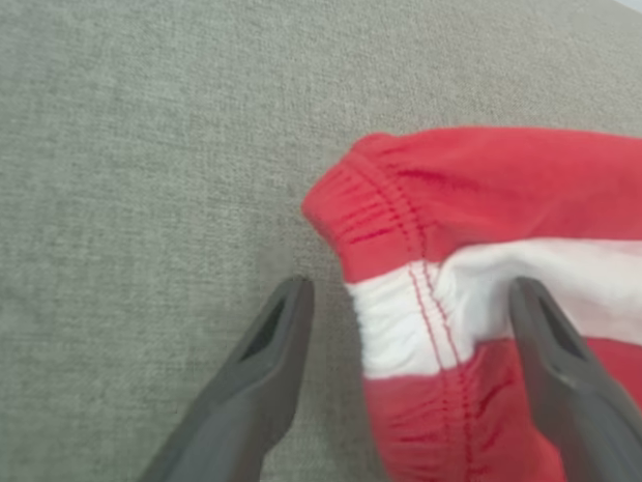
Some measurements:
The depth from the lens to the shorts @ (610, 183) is 0.122 m.
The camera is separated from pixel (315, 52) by 0.175 m.
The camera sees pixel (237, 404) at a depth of 0.076 m.
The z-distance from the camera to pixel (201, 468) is 0.067 m.
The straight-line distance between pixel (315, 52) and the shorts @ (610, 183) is 0.105 m.
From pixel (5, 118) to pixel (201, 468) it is 0.100 m.
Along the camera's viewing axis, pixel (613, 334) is 0.113 m out.
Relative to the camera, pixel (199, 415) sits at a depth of 0.075 m.
